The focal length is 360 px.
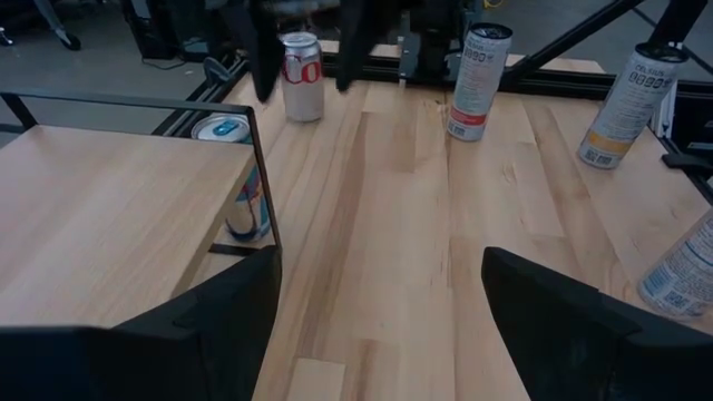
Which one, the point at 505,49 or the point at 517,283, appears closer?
the point at 517,283

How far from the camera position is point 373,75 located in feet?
2.29

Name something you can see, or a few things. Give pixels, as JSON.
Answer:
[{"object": "blue can", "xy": [247, 194]}]

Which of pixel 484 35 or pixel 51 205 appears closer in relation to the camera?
pixel 51 205

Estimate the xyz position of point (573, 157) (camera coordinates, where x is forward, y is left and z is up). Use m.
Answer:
(0.531, -0.318, 0.069)

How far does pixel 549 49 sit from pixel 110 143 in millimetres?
663

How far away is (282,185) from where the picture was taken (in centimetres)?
47.6

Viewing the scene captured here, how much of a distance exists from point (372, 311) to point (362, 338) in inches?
1.13

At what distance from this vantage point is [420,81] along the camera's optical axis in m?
0.68

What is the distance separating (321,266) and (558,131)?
1.483 feet

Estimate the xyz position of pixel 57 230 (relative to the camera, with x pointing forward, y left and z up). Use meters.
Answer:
(0.221, 0.187, -0.016)

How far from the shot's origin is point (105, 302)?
0.19 meters

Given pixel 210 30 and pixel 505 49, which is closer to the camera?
pixel 505 49

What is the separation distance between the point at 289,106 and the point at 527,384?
0.54 metres

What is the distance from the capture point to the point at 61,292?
0.19m

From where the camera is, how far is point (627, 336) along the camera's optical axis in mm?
58

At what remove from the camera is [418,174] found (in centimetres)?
49.7

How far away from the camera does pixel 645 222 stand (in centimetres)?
43.8
